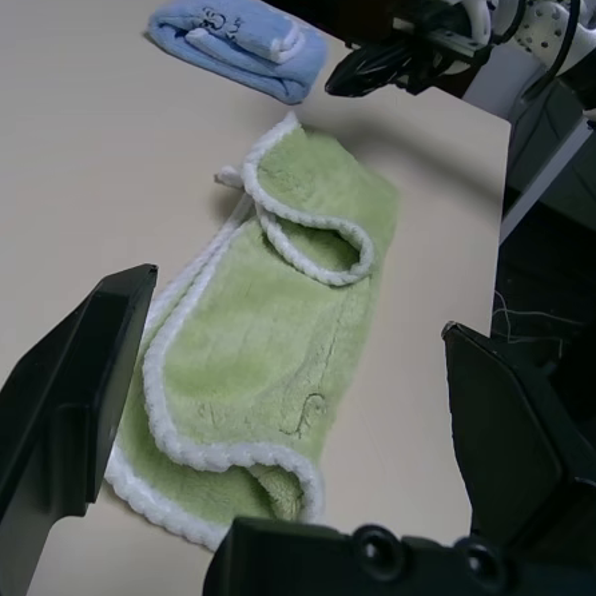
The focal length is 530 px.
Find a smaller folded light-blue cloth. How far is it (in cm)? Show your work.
Position in the image: (235, 42)
Endpoints: (163, 6), (319, 71)
Span in pixels = sqrt((319 - 163)**2 + (71 - 6)**2) = 169 px
Actual span ~ 16.3 cm
Distance from the camera = focal length * actual span / span in pixels = 530 * 16.3 / 169 = 51.1 cm
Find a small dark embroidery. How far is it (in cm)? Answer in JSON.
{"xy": [306, 414], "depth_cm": 24.2}
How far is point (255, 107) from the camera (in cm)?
48.9
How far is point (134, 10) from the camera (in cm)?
55.7
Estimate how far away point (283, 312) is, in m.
0.297
